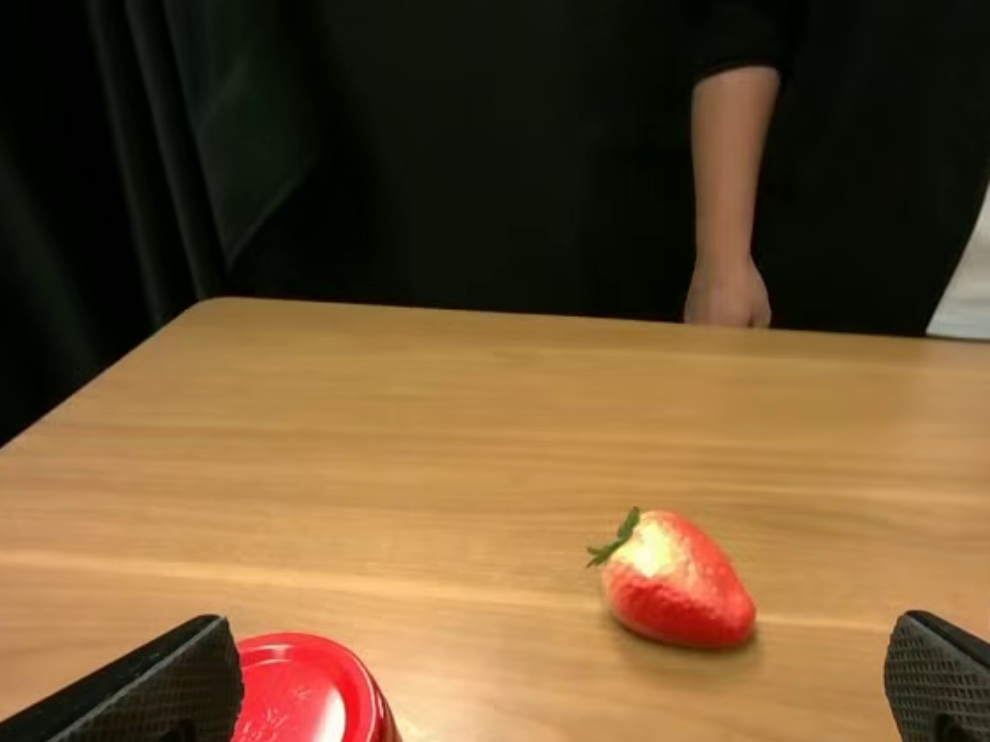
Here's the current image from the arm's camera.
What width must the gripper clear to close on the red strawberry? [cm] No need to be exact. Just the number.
7
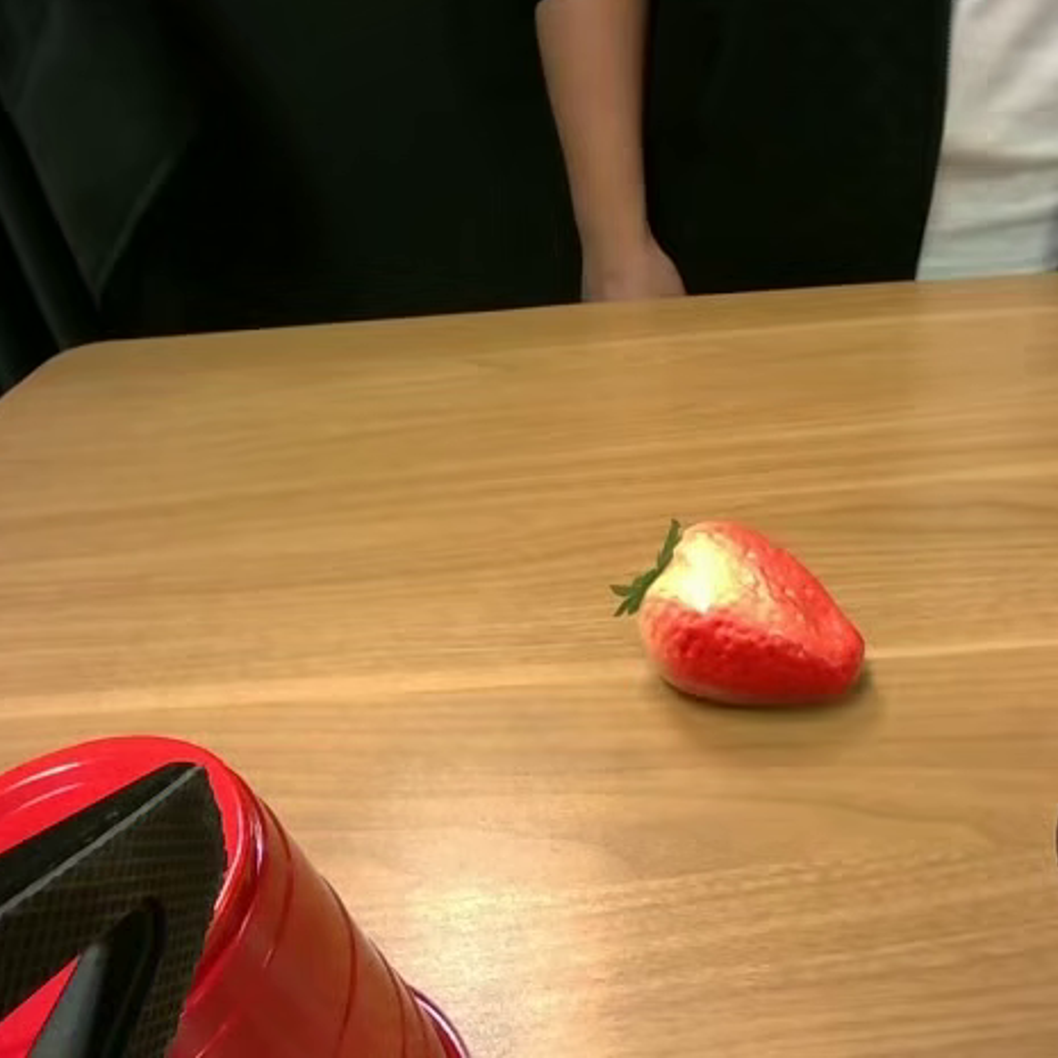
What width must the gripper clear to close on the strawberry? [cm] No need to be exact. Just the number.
7
